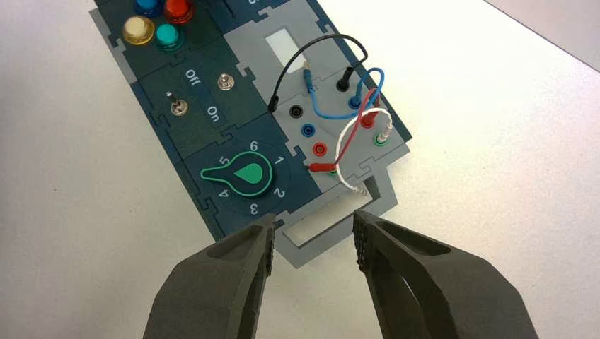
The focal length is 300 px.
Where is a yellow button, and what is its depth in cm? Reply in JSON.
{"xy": [138, 27], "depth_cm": 30.9}
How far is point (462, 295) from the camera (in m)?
0.071
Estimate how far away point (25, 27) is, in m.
0.411
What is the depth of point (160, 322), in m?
0.068
